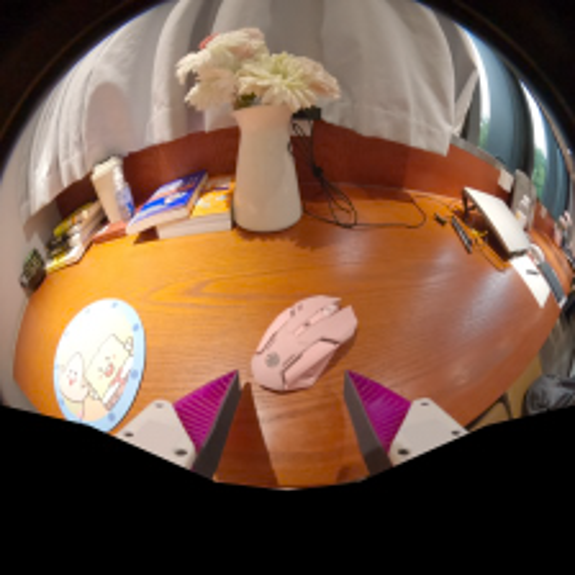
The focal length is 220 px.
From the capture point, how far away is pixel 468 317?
0.825 ft

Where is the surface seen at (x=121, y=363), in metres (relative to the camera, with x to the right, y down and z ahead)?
(-0.201, 0.092, 0.203)

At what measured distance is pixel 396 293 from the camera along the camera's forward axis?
0.934 ft

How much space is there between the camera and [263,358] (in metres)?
0.19

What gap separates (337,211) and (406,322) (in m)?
0.28

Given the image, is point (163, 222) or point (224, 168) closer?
point (163, 222)

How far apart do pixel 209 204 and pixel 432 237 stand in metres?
0.46

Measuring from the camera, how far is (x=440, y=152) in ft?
1.22

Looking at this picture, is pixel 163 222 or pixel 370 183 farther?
pixel 370 183

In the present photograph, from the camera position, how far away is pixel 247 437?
0.543ft

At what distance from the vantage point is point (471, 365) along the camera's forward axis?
19.8cm

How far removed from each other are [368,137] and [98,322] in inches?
27.37

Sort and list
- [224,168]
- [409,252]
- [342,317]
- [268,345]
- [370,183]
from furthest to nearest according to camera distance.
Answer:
[370,183] > [224,168] > [409,252] > [342,317] > [268,345]

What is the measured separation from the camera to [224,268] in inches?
12.61

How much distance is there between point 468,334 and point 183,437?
337mm

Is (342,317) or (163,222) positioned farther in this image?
(163,222)

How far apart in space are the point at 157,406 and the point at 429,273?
0.39 metres

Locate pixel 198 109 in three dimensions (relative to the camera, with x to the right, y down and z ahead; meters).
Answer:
(-0.130, -0.260, 0.228)

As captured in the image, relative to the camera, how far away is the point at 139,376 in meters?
0.20

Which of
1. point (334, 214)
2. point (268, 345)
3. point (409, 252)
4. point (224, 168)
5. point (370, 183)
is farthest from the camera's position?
point (370, 183)

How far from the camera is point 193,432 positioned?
0.08 meters

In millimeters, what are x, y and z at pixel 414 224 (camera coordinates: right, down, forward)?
(278, -137, 424)

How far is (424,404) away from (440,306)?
23.2 centimetres
